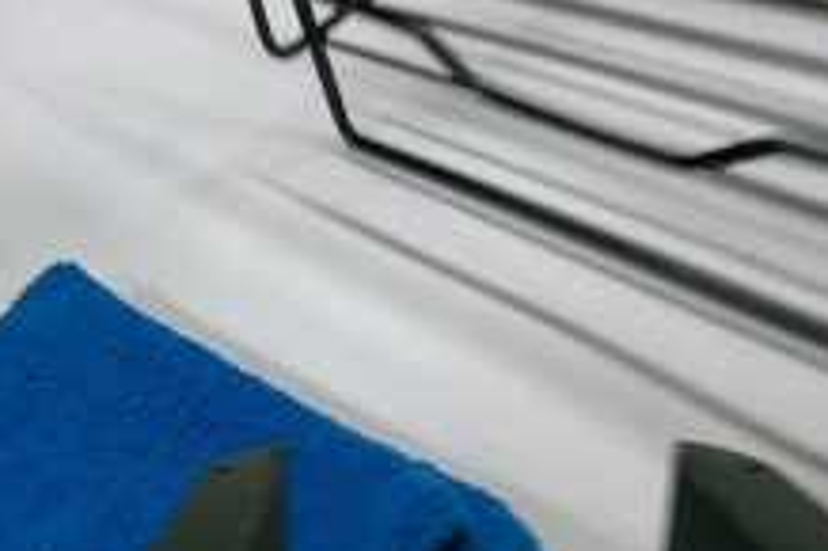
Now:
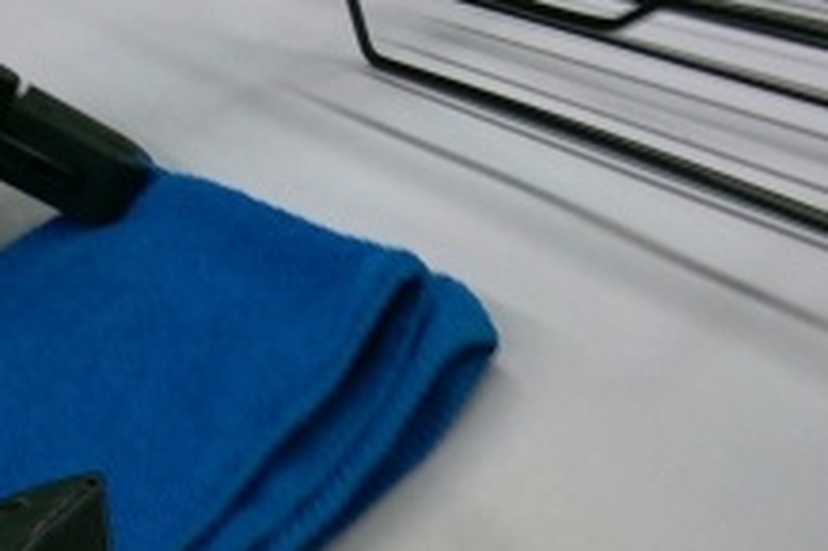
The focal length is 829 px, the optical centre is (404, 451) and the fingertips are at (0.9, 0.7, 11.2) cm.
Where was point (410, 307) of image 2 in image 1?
out of view
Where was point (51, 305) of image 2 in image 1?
out of view
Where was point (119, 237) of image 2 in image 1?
[40, 399]
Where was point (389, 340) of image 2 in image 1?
out of view
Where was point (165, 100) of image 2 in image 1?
[102, 189]
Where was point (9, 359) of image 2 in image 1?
out of view
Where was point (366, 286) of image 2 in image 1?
[387, 542]
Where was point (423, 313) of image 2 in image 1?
out of view
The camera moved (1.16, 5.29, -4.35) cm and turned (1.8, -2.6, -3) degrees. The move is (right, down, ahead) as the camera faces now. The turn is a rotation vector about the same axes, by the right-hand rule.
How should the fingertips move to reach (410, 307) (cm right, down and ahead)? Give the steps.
Same point in image 1: out of view, so can't triangulate
Estimated depth ≈ 18.9 cm
Right of the camera = (x - centre x) × depth / focal length = (410 - 404) × 18.9 / 829 = 0.1 cm
Down from the camera = (y - centre y) × depth / focal length = (307 - 451) × 18.9 / 829 = -3.3 cm
From the fingertips = (right, down, depth) - fingertips = (0.1, -3.3, 18.9) - (0.9, 0.7, 11.2) = (-0.8, -4.0, 7.7) cm
Between the fingers? no
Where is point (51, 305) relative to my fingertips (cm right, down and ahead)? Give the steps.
Same point in image 1: out of view, so can't triangulate
Estimated depth ≈ 22.3 cm
Right of the camera = (x - centre x) × depth / focal length = (51 - 404) × 22.3 / 829 = -9.5 cm
Down from the camera = (y - centre y) × depth / focal length = (305 - 451) × 22.3 / 829 = -3.9 cm
From the fingertips = (right, down, depth) - fingertips = (-9.5, -3.9, 22.3) - (0.9, 0.7, 11.2) = (-10.4, -4.6, 11.1) cm
Between the fingers? no
